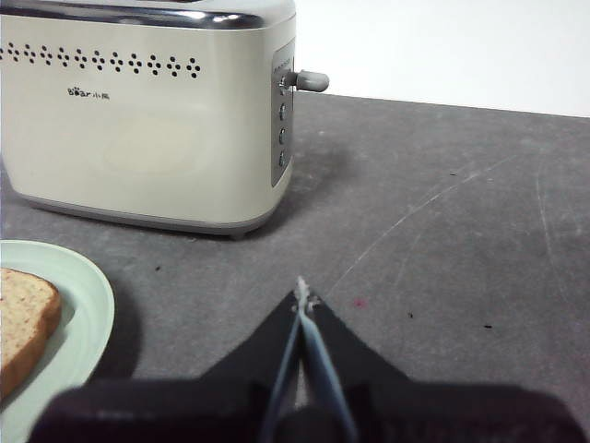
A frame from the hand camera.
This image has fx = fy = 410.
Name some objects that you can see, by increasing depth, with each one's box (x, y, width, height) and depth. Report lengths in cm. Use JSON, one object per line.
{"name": "light green plate", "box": [0, 240, 114, 203], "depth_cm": 26.1}
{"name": "bread slice", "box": [0, 268, 61, 131], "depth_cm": 26.1}
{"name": "cream toaster", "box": [0, 0, 328, 234], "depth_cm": 29.3}

